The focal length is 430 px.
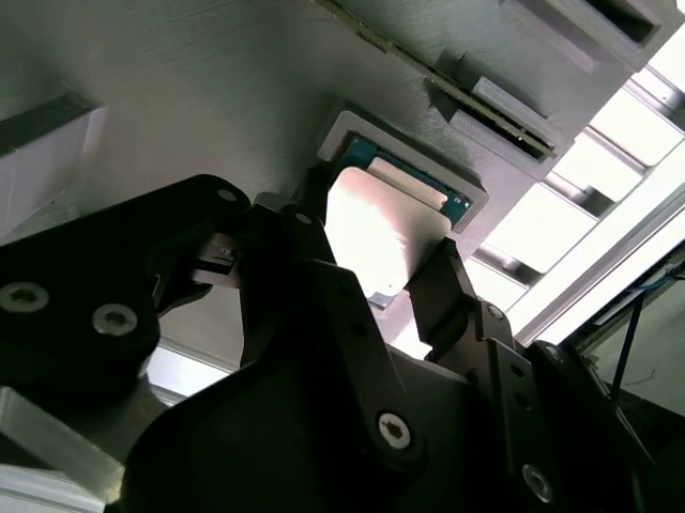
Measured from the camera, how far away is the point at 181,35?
0.126m

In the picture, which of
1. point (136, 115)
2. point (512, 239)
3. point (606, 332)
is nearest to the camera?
point (136, 115)

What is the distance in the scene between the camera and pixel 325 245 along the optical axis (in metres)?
0.112

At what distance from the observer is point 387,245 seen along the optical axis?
15.0 cm

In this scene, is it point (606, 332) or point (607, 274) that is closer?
point (607, 274)

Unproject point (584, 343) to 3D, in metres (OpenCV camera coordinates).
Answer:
(0.668, 0.248, 1.152)

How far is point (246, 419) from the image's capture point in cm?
6.4

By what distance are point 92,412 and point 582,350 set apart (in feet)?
4.360

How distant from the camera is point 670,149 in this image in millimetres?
151

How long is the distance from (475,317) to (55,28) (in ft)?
0.492

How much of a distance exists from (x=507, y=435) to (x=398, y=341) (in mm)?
128

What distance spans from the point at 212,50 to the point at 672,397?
1.627 metres

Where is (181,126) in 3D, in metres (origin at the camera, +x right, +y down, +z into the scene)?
(-0.054, -0.042, 0.142)

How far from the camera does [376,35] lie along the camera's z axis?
119 millimetres

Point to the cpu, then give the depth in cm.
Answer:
[381, 230], 14.6 cm

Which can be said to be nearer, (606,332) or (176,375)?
(176,375)

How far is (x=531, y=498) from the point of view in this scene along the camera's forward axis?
0.064 meters

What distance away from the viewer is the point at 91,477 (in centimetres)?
5.9
